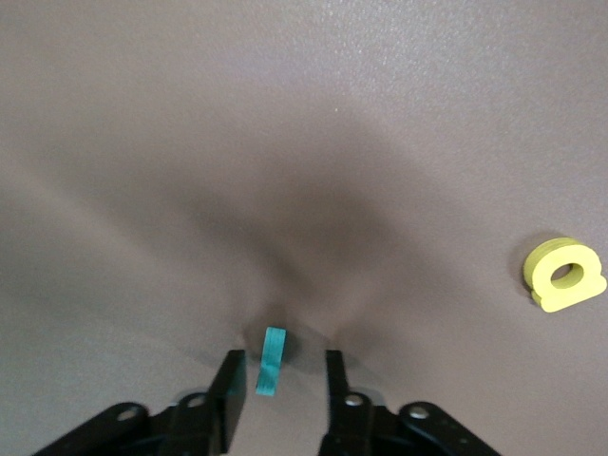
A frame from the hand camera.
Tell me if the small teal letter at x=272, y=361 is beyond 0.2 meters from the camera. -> no
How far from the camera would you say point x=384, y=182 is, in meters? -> about 0.132 meters
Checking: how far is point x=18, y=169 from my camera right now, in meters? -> about 0.138 meters
